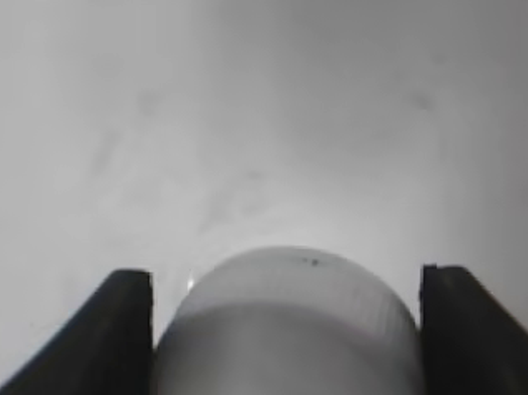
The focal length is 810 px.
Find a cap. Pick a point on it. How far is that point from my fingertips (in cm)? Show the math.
Where the fingertips would meet: at (289, 329), depth: about 12.1 cm
Cap: at (288, 387), depth: about 10.8 cm
Forward = object depth - fingertip depth = 10.8 - 12.1 = -1.3 cm
Right of the fingertips: about 0.0 cm
Down from the fingertips: about 0.5 cm
Straight-line distance = sqrt(forward^2 + right^2 + down^2) = sqrt((-1.3)^2 + 0.0^2 + 0.5^2) = 1.4 cm
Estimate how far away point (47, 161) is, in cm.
17.6
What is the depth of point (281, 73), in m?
0.165
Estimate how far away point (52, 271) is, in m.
0.182
